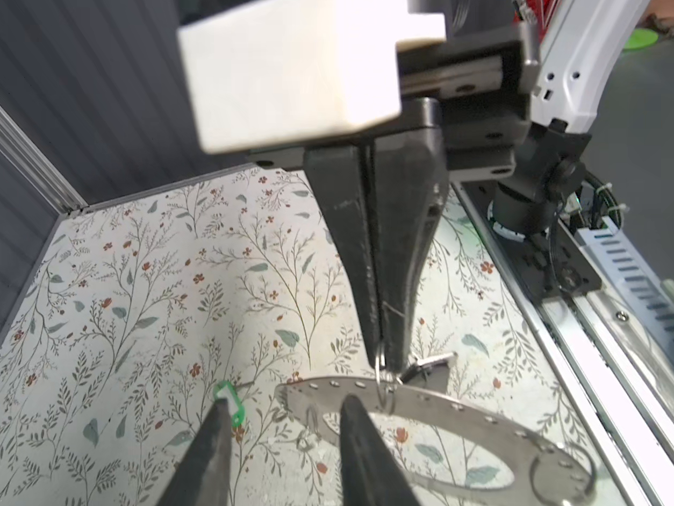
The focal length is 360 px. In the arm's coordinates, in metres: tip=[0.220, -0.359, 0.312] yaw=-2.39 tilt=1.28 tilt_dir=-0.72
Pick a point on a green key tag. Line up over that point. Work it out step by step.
Green key tag: pixel (223, 387)
Spot straight below the gripper: below the picture
Offset right in the picture: about -0.157 m
Offset up in the picture: about 0.132 m
Picture right, in the arm's axes = (cos(yaw), sin(yaw)) = (cos(-2.39), sin(-2.39)) = (-0.731, -0.683)
Picture up, in the arm's axes = (-sin(yaw), cos(yaw)) = (0.683, -0.731)
Move = offset right * picture right + offset up * picture up = -0.157 * (-0.731, -0.683) + 0.132 * (0.683, -0.731) = (0.205, 0.011) m
New position = tip + move = (0.220, -0.359) + (0.205, 0.011) = (0.425, -0.348) m
Length of the move = sqrt(0.205^2 + 0.011^2) = 0.205 m
Lined up already (within 0.02 m)? 0.205 >= 0.02, so no
